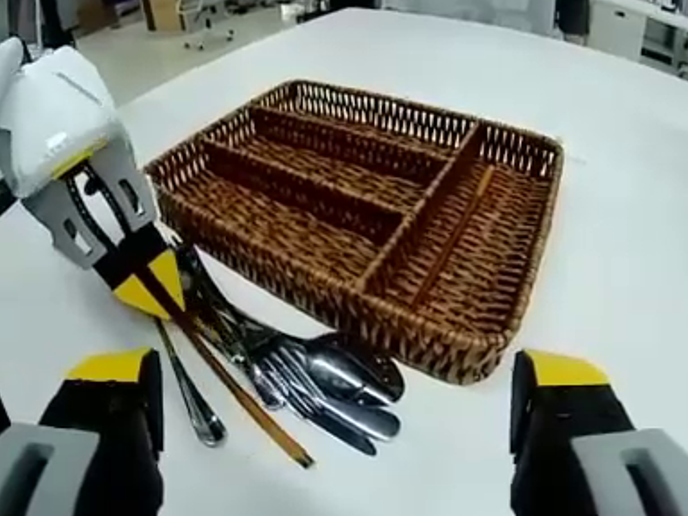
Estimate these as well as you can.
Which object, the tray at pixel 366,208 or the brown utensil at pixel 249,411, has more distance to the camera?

The tray

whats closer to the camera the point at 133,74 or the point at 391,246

The point at 391,246

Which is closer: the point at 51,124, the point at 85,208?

The point at 51,124

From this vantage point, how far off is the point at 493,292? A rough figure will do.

28 cm

